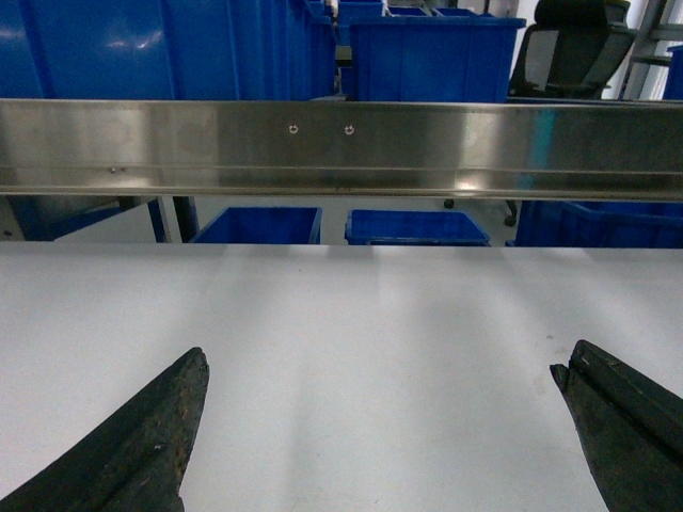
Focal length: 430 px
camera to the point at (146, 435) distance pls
The depth is 0.075 meters.
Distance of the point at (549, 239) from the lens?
The depth is 0.959 meters.
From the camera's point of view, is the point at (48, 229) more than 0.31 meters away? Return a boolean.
True
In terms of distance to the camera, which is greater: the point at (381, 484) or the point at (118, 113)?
My answer is the point at (118, 113).
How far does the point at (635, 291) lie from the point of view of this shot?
Its depth is about 0.474 meters.
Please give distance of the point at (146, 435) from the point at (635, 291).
Just about 0.530 meters.
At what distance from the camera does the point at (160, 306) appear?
Maybe 0.439 meters.
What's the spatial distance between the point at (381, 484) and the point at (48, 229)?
About 0.723 meters apart.
